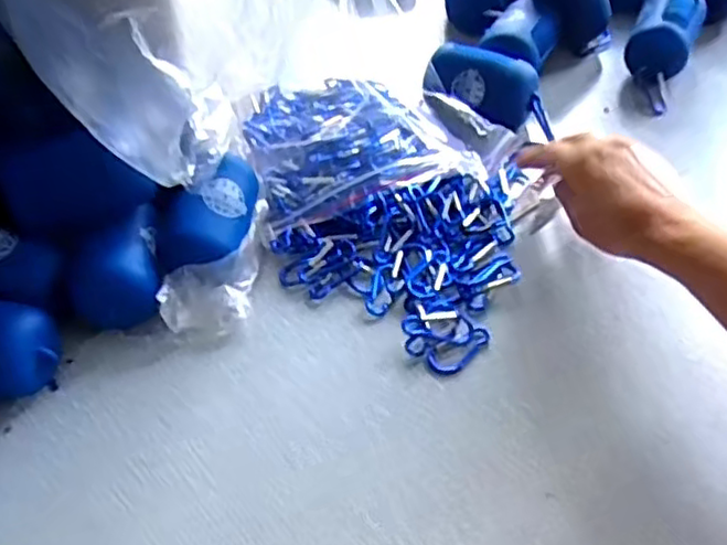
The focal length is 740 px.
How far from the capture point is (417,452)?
405 mm

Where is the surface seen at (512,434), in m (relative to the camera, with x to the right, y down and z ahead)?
(0.083, 0.090, 0.410)

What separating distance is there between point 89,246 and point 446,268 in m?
0.230

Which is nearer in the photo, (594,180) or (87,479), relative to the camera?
(87,479)

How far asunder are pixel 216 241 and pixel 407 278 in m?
0.127

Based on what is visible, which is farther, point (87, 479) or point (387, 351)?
point (387, 351)

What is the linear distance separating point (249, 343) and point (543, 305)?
191 mm

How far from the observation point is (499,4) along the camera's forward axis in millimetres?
715

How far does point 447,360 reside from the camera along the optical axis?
44.8 cm

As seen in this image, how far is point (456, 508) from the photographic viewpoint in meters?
0.380

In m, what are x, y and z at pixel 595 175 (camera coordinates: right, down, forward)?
(0.136, -0.056, 0.438)

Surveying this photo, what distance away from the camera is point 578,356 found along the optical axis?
448mm

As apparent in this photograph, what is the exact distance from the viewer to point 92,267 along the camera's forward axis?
452 millimetres

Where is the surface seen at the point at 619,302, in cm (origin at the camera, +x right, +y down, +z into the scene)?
(16.7, 2.0, 48.4)

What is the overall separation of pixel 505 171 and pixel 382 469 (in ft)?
0.882

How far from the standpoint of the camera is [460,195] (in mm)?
538

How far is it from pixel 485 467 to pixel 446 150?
248mm

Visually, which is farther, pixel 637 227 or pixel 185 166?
pixel 185 166

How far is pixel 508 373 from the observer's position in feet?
1.439

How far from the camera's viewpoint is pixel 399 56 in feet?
2.608

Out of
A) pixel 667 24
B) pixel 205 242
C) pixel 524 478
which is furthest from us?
pixel 667 24

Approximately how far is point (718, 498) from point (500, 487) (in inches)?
4.43

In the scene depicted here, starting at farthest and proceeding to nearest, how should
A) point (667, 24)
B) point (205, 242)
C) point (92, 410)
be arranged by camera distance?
1. point (667, 24)
2. point (205, 242)
3. point (92, 410)
